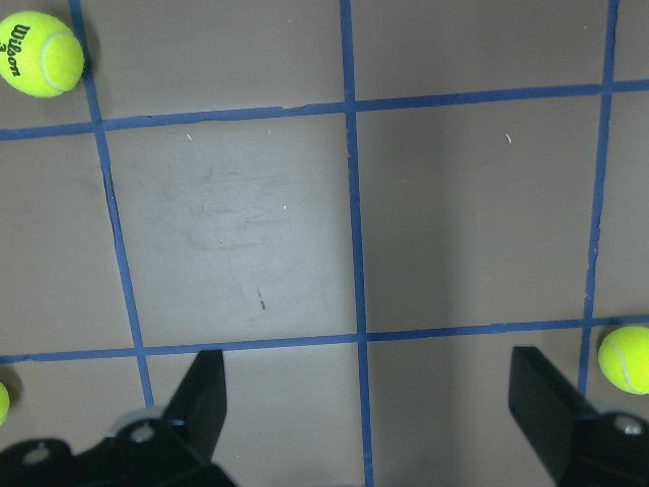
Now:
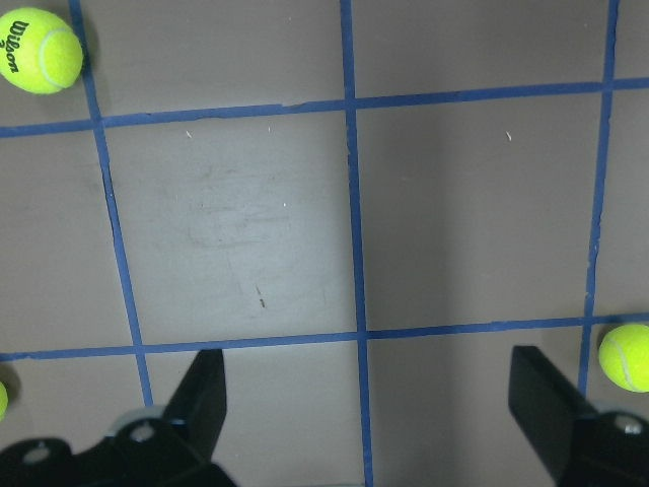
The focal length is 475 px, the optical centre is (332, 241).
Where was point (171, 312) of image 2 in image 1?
[172, 314]
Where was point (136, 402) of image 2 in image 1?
[137, 403]
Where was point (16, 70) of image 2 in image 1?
[18, 74]
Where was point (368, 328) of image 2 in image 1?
[368, 330]
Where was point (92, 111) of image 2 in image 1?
[93, 113]
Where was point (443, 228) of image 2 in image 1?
[443, 230]
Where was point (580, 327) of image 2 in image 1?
[580, 329]
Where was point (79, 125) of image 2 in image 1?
[80, 128]
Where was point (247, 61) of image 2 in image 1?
[248, 64]
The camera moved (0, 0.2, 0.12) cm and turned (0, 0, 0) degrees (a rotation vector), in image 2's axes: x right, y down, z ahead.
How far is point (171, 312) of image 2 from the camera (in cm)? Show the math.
Same point in image 1: (172, 314)
Lens distortion: small
With the camera's turn undone = (172, 314) rotated by (0, 0, 0) degrees = (172, 314)
Shift in y = 314 − 312 = 2 px, too small to triangulate
Estimated depth ≈ 49.6 cm
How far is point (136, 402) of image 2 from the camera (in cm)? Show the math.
Same point in image 1: (137, 403)
Lens distortion: small
With the camera's turn undone = (137, 403) rotated by (0, 0, 0) degrees = (137, 403)
Shift in x = 137 − 136 = 1 px, too small to triangulate
Estimated depth ≈ 52.4 cm
